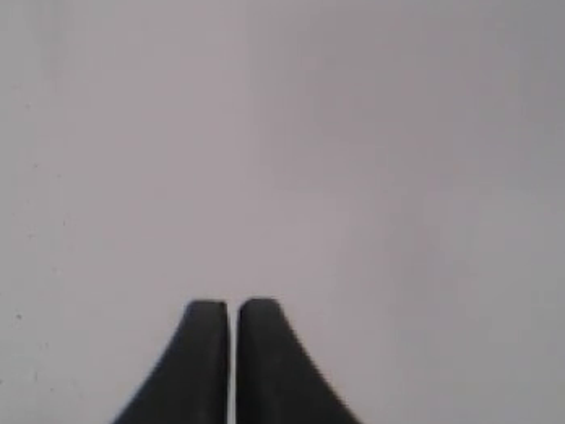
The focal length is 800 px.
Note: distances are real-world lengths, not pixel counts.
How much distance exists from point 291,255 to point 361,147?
4.70 inches

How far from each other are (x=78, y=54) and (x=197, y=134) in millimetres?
140

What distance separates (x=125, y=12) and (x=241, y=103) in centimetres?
14.1

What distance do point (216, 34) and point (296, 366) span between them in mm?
659

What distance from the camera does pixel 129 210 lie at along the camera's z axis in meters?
0.76

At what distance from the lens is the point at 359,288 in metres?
0.74

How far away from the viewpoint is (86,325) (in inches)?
31.01

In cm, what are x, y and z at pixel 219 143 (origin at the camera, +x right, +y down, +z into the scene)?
(-5.8, -6.4, 74.2)

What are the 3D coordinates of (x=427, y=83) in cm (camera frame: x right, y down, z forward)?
(12.8, -11.3, 70.7)

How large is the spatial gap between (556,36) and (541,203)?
143 millimetres

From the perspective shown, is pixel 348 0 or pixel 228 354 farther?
pixel 348 0

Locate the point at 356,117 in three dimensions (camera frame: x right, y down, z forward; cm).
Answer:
(6.7, -8.5, 72.0)

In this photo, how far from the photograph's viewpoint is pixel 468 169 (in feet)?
2.33

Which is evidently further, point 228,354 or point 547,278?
point 547,278

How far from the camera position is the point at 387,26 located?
70.5cm

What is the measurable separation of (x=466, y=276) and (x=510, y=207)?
7.2 centimetres

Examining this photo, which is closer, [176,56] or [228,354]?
[228,354]

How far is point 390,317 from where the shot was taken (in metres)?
0.74

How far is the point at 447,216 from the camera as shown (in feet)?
2.36

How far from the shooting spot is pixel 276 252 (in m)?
0.75

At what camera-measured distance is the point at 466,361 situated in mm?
734
